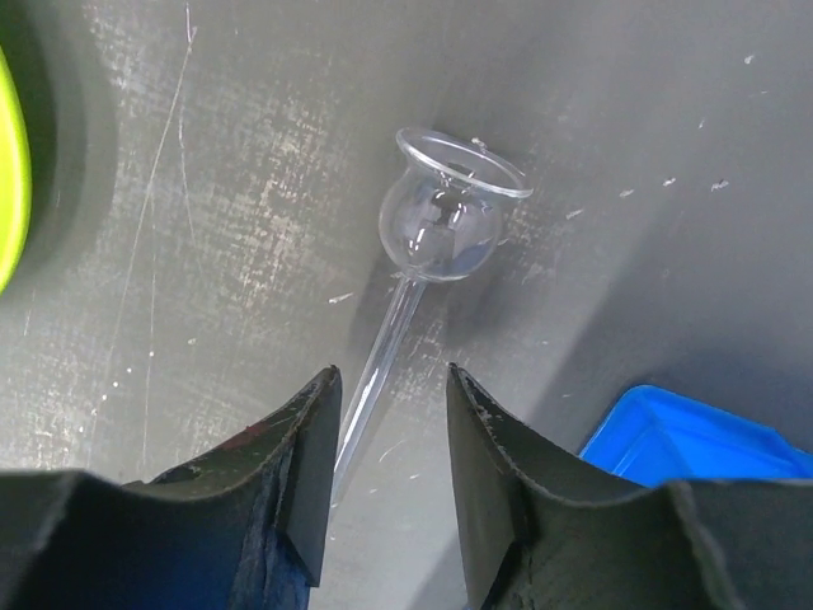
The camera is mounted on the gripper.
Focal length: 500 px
measured fingertip distance to the blue bin at (686, 437): 3.4 inches.
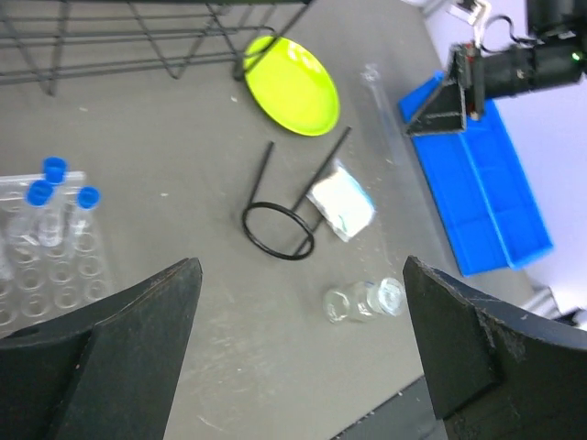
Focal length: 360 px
measured fingertip distance to the rack at (46, 275): 8.7 inches.
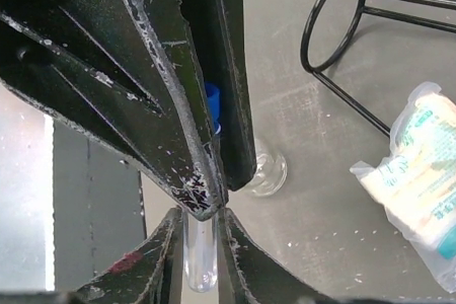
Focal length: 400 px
measured fingertip distance to the dish at (268, 173): 7.6 inches.
